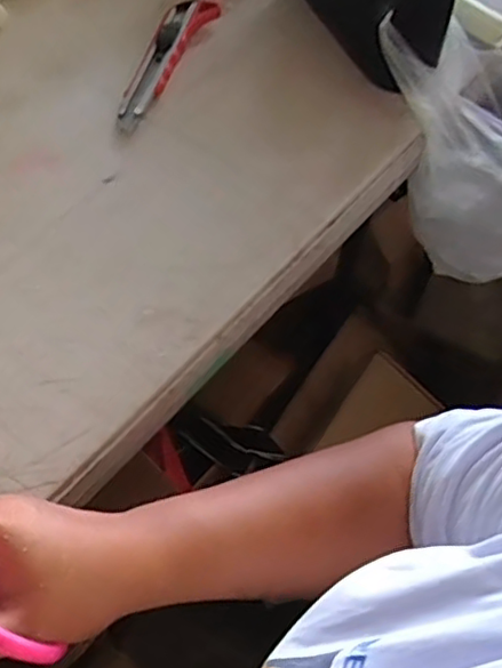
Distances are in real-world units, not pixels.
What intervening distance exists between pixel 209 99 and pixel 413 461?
353 mm

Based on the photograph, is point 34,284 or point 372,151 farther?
point 372,151

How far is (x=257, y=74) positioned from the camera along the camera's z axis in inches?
24.39

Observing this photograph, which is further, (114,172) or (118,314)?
(114,172)

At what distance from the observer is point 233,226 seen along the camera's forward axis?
531mm

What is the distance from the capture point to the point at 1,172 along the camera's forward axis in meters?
0.548

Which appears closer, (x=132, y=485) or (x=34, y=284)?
(x=34, y=284)

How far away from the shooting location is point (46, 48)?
2.105 feet

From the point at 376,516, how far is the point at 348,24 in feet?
1.403

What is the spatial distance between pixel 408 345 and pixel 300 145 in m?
0.570

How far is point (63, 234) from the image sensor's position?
1.683ft

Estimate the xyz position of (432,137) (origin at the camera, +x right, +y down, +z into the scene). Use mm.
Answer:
(142, -153, 593)

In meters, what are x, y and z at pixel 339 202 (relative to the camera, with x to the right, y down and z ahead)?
(0.066, -0.098, 0.558)

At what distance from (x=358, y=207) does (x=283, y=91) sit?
0.423ft

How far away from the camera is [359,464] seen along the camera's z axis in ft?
1.273

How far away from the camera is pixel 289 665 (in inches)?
11.19

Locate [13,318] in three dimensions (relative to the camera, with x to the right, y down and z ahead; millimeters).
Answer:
(-159, -11, 466)

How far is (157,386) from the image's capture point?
0.450 meters

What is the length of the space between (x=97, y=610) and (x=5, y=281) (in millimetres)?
264

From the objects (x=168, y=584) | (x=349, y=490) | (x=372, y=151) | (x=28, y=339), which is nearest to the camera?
(x=168, y=584)

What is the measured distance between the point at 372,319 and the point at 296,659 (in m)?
0.851

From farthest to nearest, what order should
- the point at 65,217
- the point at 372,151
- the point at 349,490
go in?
the point at 372,151, the point at 65,217, the point at 349,490

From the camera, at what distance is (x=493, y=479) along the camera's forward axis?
310 mm
